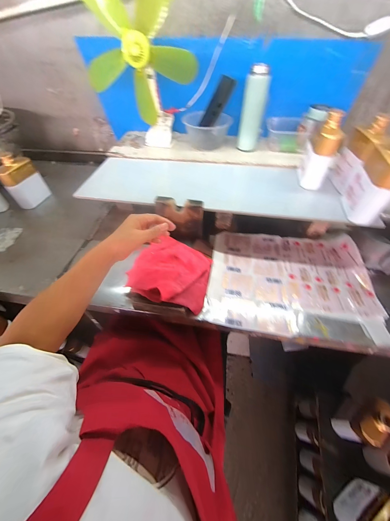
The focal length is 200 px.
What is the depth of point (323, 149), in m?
0.502
